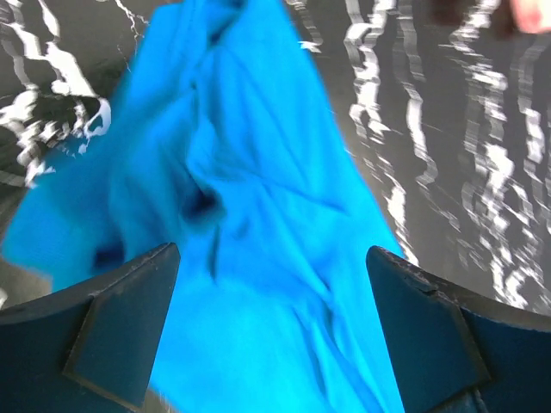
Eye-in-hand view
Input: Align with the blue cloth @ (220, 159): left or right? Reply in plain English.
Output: Left, as far as I can tell.
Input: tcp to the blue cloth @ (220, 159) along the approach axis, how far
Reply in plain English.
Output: Roughly 3.5 inches.
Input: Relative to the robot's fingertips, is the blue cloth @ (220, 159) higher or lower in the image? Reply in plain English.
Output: In the image, the blue cloth @ (220, 159) appears higher than the robot's fingertips.
